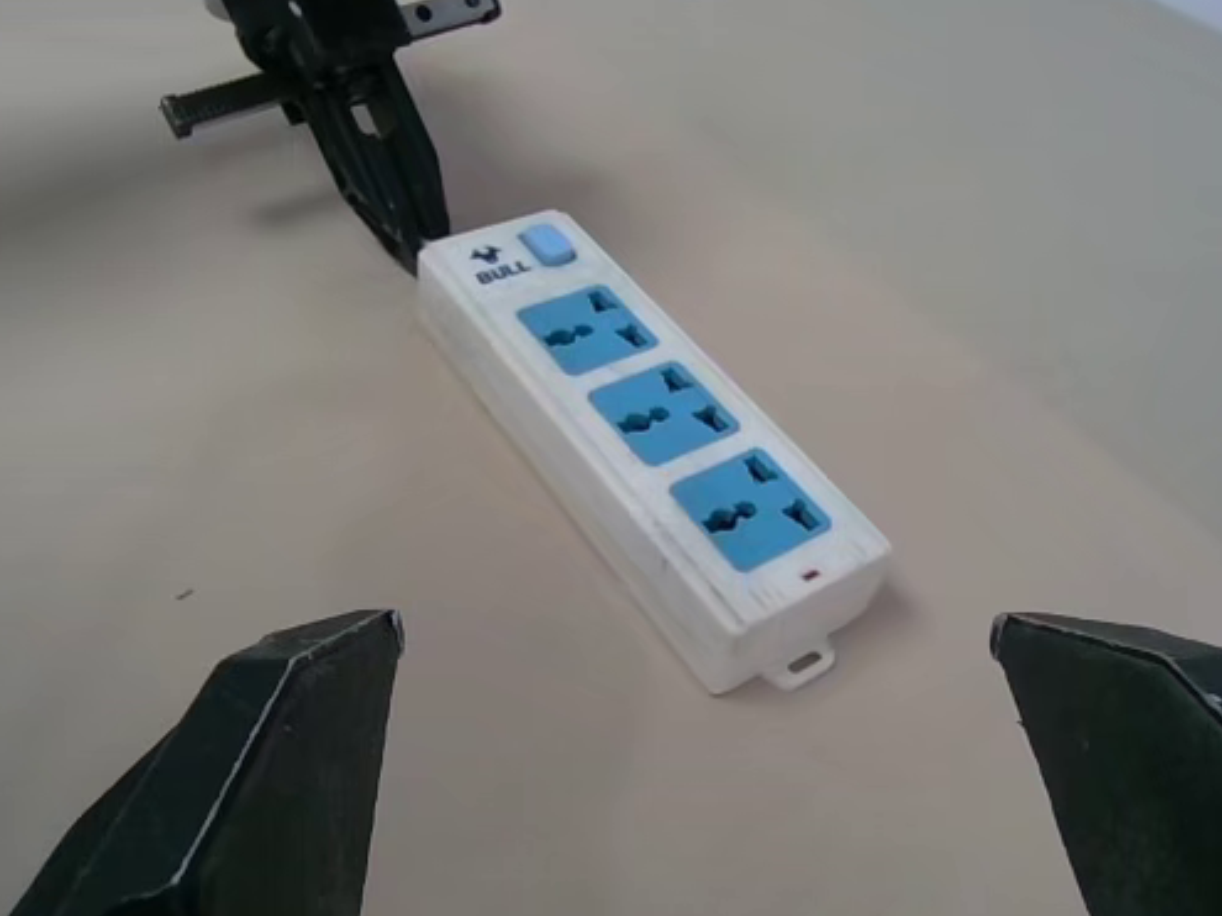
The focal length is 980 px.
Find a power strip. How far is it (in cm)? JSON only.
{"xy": [736, 541], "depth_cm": 25.5}
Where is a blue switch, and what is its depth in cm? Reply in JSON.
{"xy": [549, 245], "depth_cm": 32.4}
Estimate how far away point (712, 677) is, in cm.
25.9
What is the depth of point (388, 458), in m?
0.305
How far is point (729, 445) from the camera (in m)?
0.277
